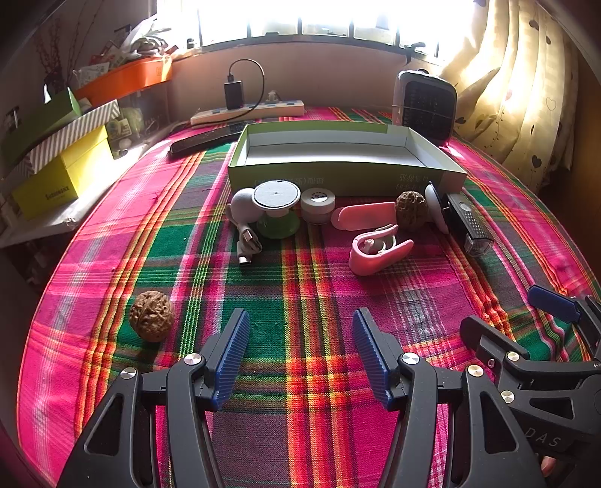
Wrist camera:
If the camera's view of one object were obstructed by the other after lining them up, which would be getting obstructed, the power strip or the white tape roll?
The power strip.

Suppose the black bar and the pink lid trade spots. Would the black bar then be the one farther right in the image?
Yes.

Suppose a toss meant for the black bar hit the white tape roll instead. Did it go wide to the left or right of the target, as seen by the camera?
Right.

